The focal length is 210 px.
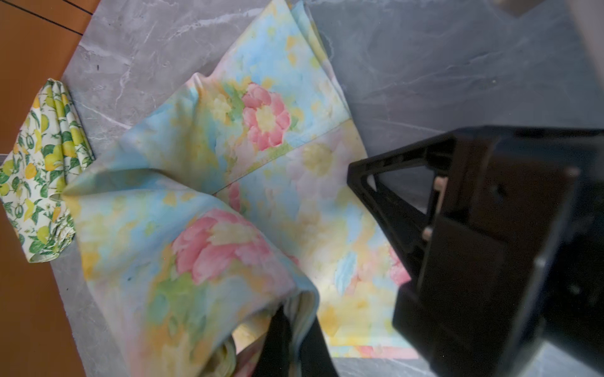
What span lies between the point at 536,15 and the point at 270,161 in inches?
6.74

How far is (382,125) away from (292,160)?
68 mm

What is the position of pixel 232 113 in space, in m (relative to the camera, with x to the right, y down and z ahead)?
(-0.052, -0.056, 0.178)

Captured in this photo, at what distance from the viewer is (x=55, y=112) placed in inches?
11.33

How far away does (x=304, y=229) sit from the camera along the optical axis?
0.161 meters

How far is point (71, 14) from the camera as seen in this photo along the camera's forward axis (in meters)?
0.296

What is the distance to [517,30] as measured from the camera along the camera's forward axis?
0.114 metres

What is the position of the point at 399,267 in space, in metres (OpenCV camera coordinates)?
(0.069, 0.050, 0.137)

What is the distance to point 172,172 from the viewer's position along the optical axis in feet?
0.574

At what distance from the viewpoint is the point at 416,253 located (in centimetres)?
9.2

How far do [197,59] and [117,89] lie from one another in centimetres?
13.9

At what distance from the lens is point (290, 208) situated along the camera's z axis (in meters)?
0.164

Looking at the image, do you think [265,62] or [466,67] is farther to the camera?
[265,62]

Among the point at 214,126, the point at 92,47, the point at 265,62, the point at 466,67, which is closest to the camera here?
the point at 466,67

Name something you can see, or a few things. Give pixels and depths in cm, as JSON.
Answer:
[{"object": "floral skirt", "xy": [229, 182], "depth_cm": 18.8}]

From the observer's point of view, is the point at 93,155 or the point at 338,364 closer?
the point at 338,364

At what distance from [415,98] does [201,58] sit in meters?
0.193

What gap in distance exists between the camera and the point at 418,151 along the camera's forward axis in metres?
0.091
